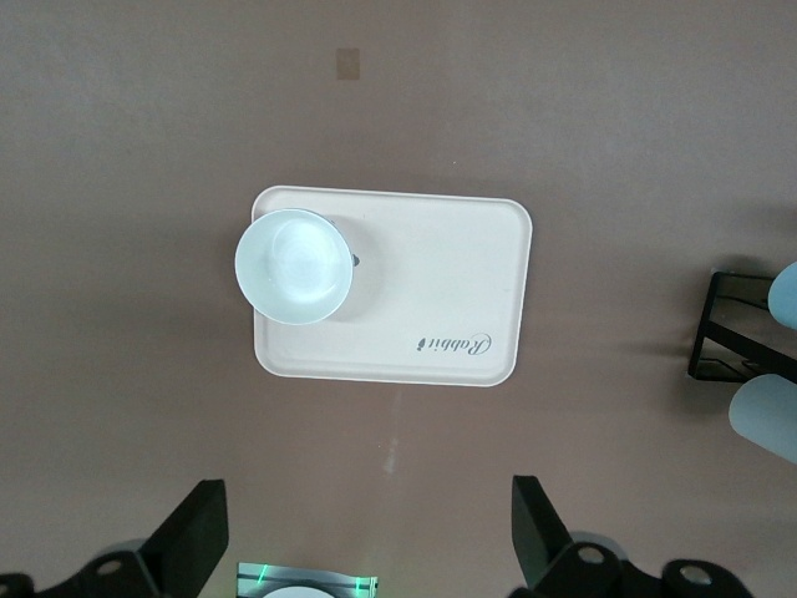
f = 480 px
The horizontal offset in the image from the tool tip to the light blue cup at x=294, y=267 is 10.8 cm left.
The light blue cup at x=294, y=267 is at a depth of 52.7 cm.
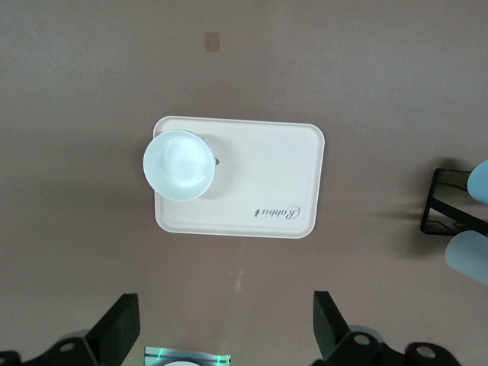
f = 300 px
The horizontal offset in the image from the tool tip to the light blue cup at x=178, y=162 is 11.1 cm left.
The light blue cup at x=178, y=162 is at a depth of 52.7 cm.
